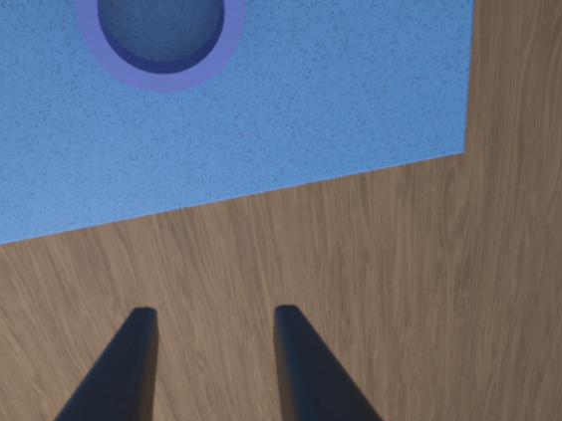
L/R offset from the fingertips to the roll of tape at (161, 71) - Left 3.3 centimeters
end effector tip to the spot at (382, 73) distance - 36.0 centimeters
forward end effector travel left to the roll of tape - 30.5 centimeters
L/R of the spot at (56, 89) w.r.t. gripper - Left
